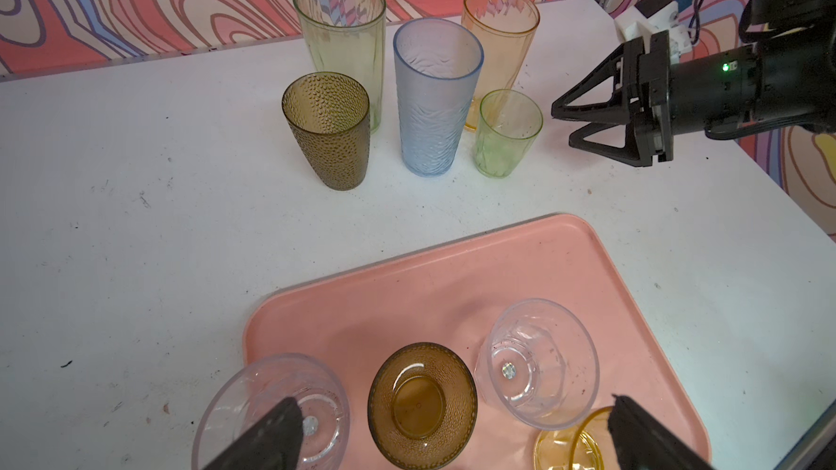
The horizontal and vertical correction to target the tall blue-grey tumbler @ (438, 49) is 1.3 centimetres to the left and 10.4 centimetres up.
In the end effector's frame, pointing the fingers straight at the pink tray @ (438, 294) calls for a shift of 1.4 centimetres to the left and 10.9 centimetres down.
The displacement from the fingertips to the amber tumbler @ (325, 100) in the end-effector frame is 13.2 centimetres to the left, 6.0 centimetres up and 29.7 centimetres forward.
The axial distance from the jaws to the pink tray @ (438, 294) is 20.8 centimetres.
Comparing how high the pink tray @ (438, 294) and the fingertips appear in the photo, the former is higher.
